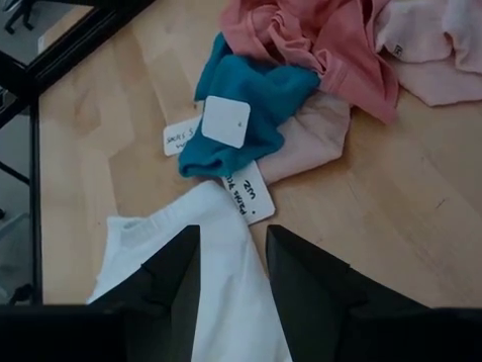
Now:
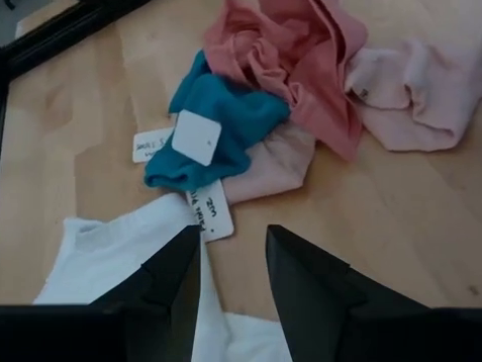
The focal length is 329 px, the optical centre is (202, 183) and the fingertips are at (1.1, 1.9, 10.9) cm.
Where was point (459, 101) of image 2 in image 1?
out of view
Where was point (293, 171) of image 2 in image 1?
[330, 142]
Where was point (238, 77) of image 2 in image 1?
[261, 53]
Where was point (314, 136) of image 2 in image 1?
[348, 102]
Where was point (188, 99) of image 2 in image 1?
[212, 84]
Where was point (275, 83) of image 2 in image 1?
[300, 53]
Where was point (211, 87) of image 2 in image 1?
[234, 68]
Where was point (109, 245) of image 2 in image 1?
[150, 239]
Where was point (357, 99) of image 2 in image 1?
[390, 57]
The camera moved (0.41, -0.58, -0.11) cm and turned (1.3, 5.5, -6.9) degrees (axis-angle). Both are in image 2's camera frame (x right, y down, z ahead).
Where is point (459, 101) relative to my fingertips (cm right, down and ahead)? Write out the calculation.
Match in image 1: out of view, so can't triangulate
Depth ≈ 24.9 cm
Right of the camera ≈ 19.8 cm
Down from the camera ≈ -6.3 cm
Offset = (right, down, depth) − fingertips = (19.8, -6.3, 24.9) − (1.1, 1.9, 10.9) = (18.7, -8.2, 14.0) cm
Between the fingers? no
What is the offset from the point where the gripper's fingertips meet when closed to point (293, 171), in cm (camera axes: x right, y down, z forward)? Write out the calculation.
Match in image 1: (330, 142)
Lens distortion: small
With the camera's turn undone = (330, 142) rotated by (-1.3, -5.5, 6.9) degrees = (298, 164)
Disparity in y = 164 − 171 = -7 px, too small to triangulate
Depth ≈ 26.5 cm
Right of the camera = (x − centre x) × depth ÷ focal length = (293 − 202) × 26.5 ÷ 329 = 7.3 cm
Down from the camera = (y − centre y) × depth ÷ focal length = (171 − 183) × 26.5 ÷ 329 = -1.0 cm
Offset = (right, down, depth) − fingertips = (7.3, -1.0, 26.5) − (1.1, 1.9, 10.9) = (6.2, -2.9, 15.6) cm
Between the fingers? no
